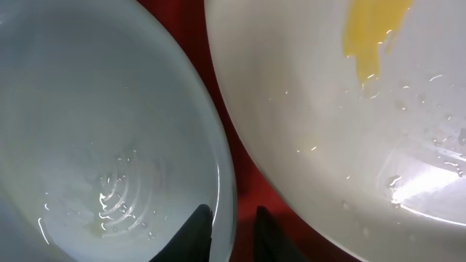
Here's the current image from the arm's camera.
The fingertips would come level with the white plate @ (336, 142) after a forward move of 10 millimetres.
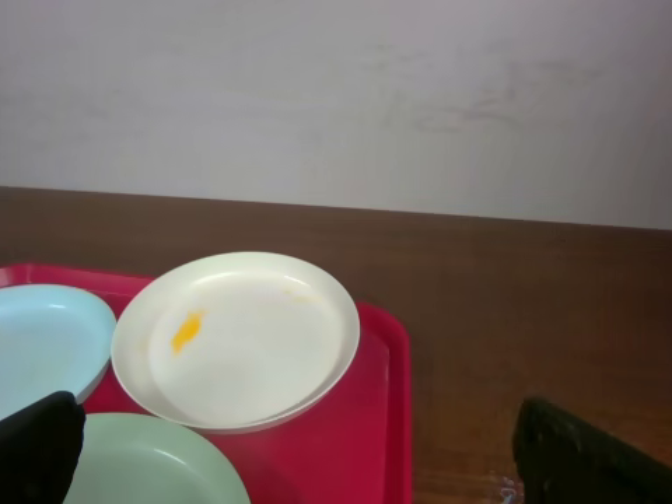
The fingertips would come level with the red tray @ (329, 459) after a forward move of 129 millimetres.
